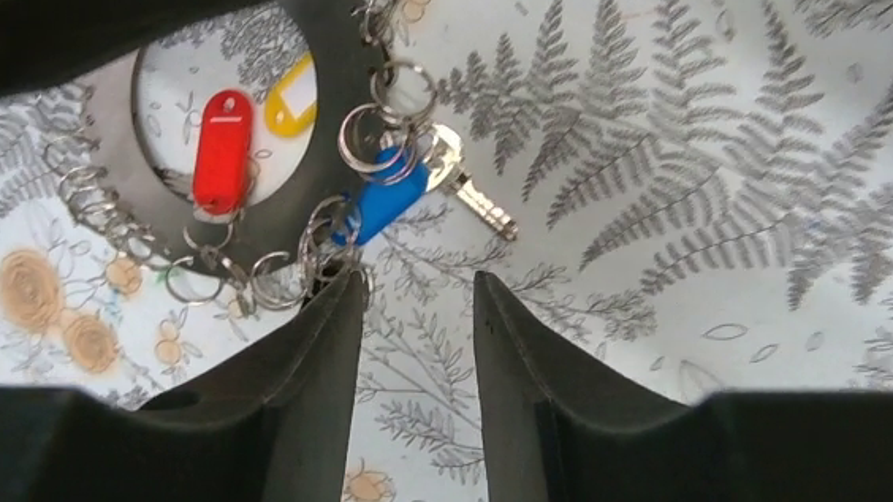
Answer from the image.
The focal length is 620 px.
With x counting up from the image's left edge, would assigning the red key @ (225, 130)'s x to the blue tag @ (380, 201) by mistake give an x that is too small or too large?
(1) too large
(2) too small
2
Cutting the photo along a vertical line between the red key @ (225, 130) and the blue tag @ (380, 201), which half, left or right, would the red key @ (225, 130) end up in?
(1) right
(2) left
2
